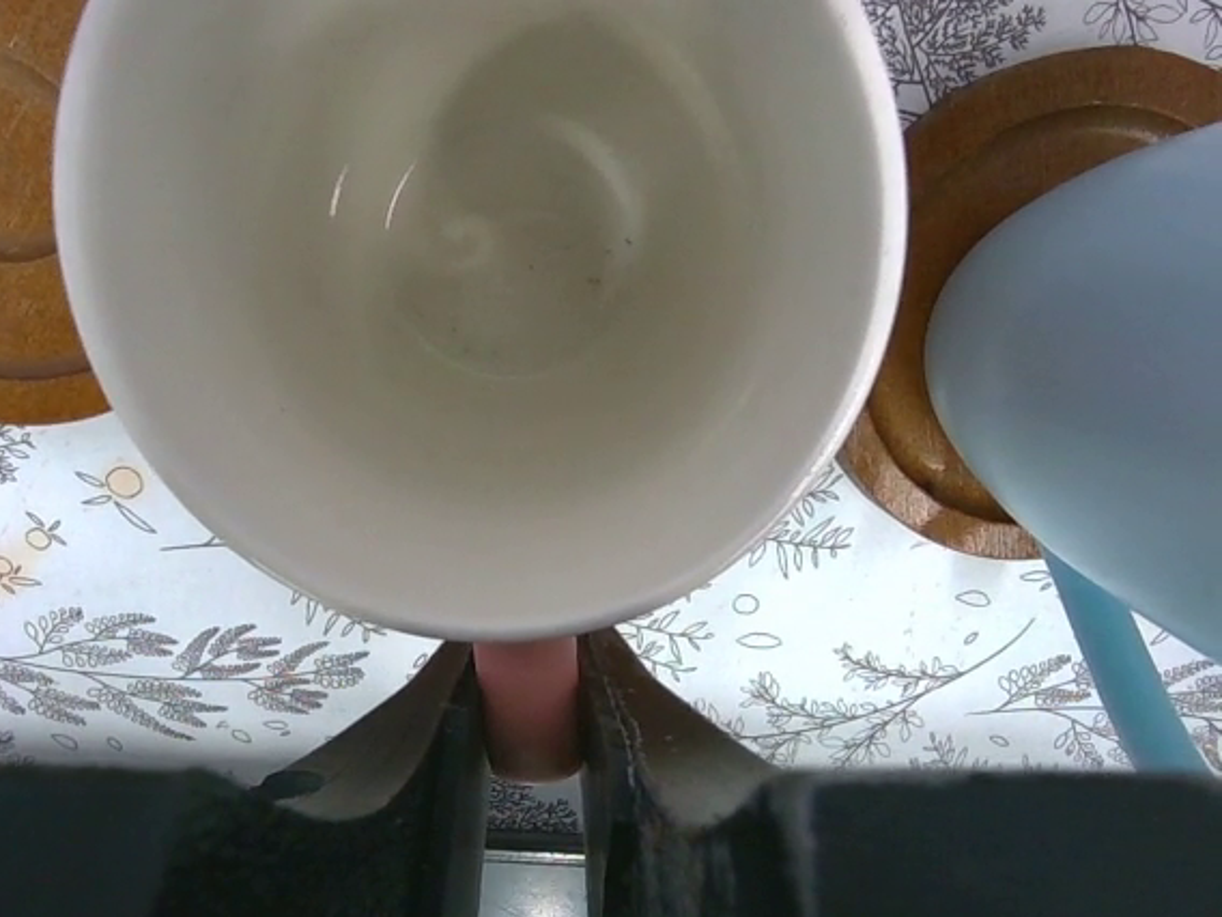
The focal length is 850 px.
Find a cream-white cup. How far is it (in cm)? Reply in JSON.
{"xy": [517, 227], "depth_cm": 13.4}
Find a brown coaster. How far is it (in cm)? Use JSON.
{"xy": [1057, 117], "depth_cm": 17.0}
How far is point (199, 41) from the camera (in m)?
0.081
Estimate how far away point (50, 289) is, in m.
0.179
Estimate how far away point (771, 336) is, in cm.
9.4
